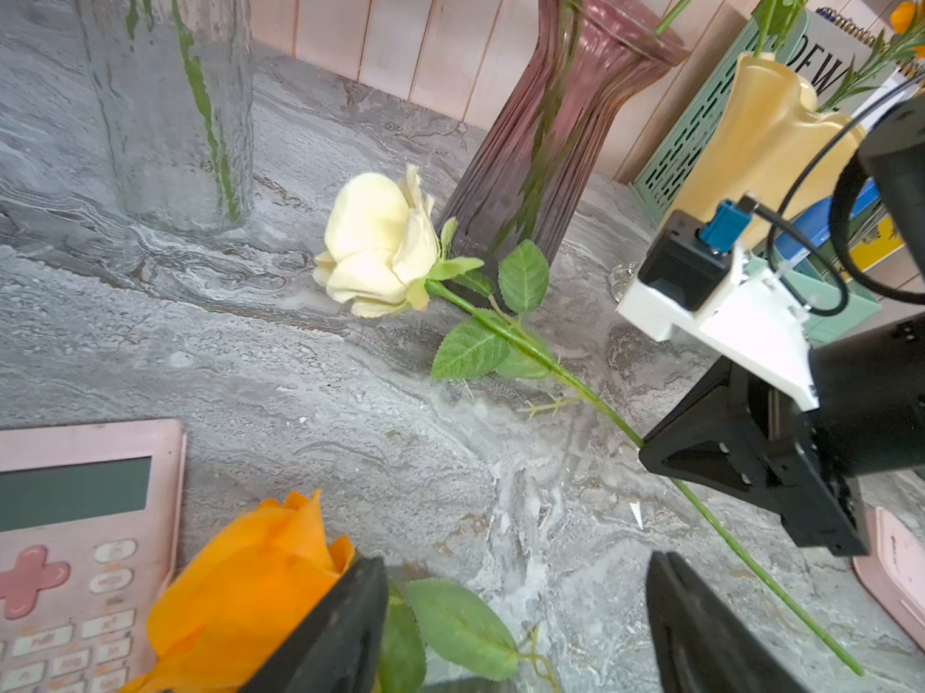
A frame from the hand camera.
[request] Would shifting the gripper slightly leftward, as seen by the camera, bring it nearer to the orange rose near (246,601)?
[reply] yes
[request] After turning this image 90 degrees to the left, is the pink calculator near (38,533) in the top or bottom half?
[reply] bottom
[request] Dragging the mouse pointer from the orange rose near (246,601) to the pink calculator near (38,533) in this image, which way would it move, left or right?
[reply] left
